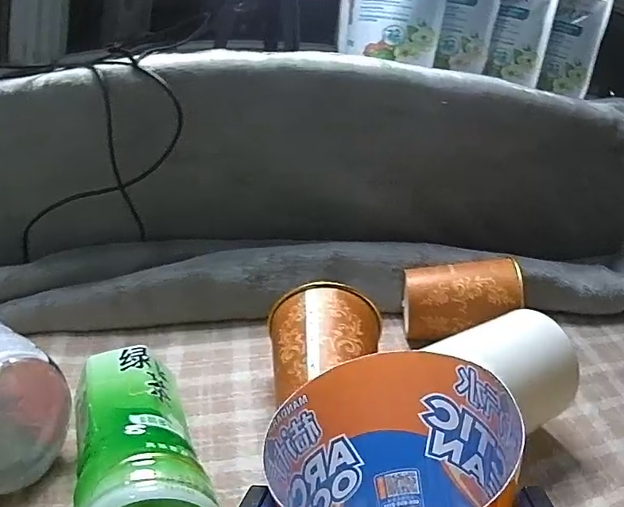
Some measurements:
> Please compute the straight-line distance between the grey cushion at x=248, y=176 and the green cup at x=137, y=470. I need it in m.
0.260
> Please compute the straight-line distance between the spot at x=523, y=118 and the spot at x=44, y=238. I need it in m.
0.419
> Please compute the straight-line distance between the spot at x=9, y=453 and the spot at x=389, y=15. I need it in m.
0.481
